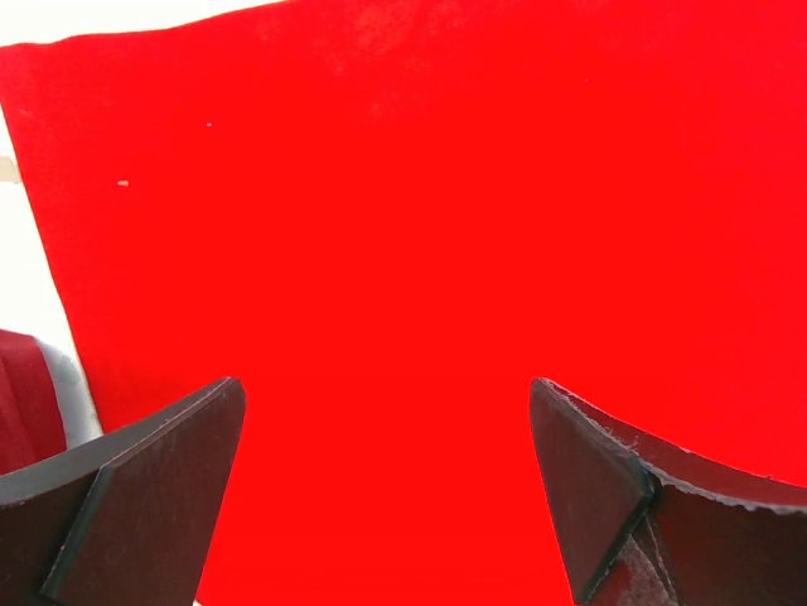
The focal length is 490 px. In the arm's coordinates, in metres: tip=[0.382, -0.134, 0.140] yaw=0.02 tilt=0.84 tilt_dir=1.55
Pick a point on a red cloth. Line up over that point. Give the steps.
Red cloth: at (32, 429)
Going straight down, the gripper lands at: (383, 350)
Gap right in the image: about -0.159 m
Gap up in the image: about -0.032 m
Image right, in the arm's axes = (cos(yaw), sin(yaw)) = (cos(0.02), sin(0.02)) = (1.000, 0.020)
Image up, in the arm's axes = (-sin(yaw), cos(yaw)) = (-0.020, 1.000)
Move = gap right * image right + gap up * image up = -0.159 * (1.000, 0.020) + (-0.032) * (-0.020, 1.000) = (-0.158, -0.035) m
Goal = tip + move = (0.382, -0.134) + (-0.158, -0.035) = (0.224, -0.169) m
Length of the move = sqrt((-0.158)^2 + (-0.035)^2) = 0.162 m
Already lined up (within 0.02 m)? 0.162 >= 0.02, so no
